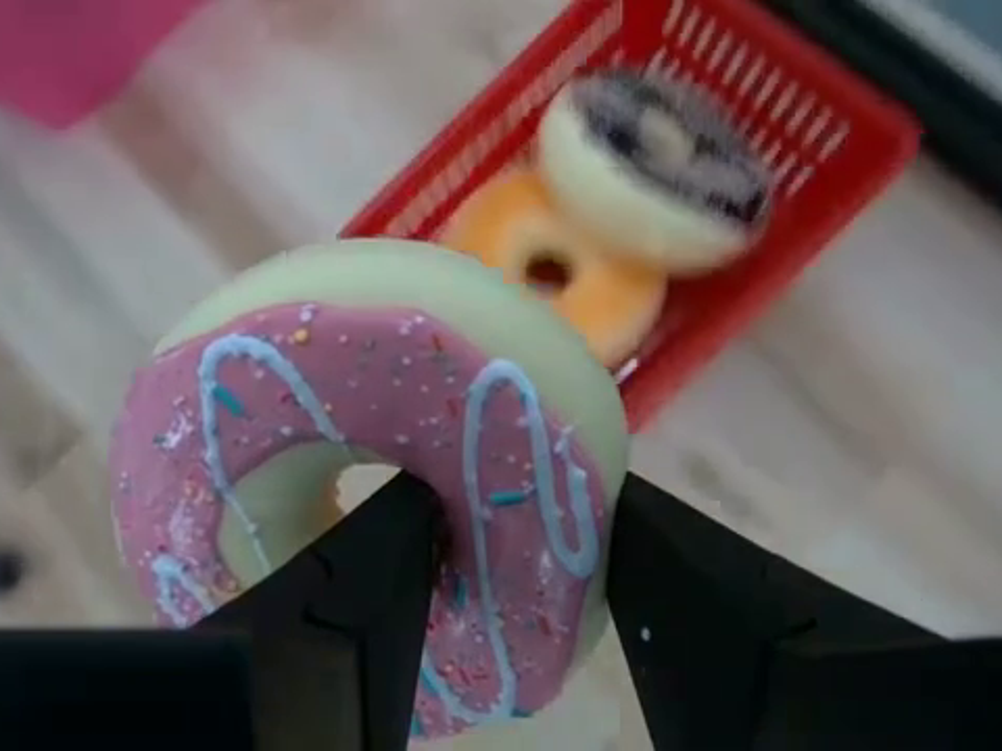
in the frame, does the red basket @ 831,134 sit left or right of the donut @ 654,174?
right

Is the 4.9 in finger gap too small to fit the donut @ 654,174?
no

